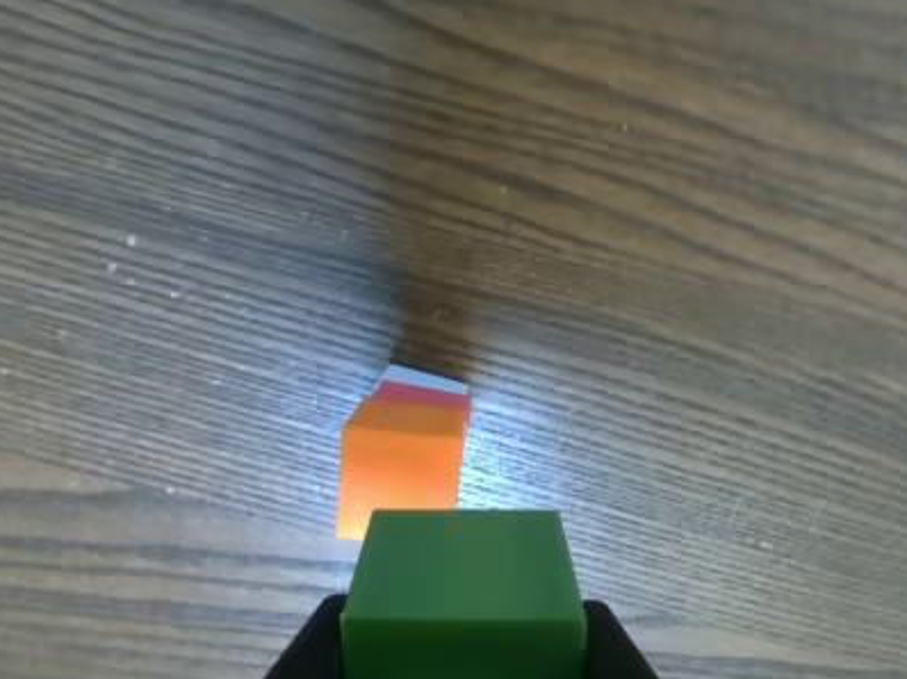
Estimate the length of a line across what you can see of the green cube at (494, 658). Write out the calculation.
Real span ≈ 2.7 cm
Endpoints: (345, 658), (582, 658)
Span in the image = 582 - 345 = 237 px
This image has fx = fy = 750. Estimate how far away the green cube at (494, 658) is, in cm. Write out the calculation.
Distance from the camera = focal length * real span / span in the image = 750 * 2.7 / 237 = 8.5 cm
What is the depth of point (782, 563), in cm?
24.6
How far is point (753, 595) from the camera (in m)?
0.249
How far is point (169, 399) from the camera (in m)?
0.238
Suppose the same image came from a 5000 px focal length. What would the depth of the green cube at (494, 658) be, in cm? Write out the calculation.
Distance from the camera = focal length * real span / span in the image = 5000 * 2.7 / 237 = 57.0 cm
